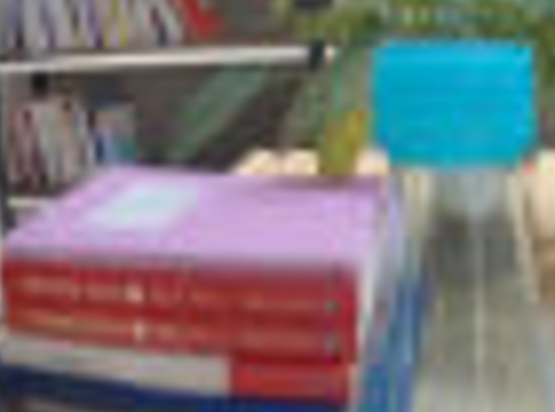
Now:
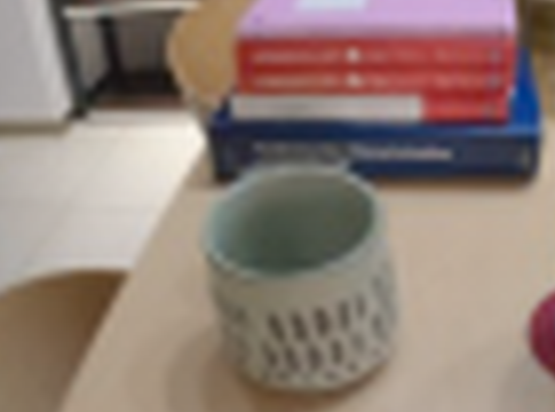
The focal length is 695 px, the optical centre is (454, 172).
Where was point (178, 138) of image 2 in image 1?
hidden
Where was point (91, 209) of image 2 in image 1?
hidden
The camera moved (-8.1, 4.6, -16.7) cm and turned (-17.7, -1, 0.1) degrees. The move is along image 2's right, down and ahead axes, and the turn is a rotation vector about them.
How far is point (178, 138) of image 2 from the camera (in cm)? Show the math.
Match in image 1: hidden, so can't triangulate
Depth by eye ~ 205.8 cm
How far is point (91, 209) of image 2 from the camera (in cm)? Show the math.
Match in image 1: hidden, so can't triangulate
Depth by eye ~ 174.7 cm
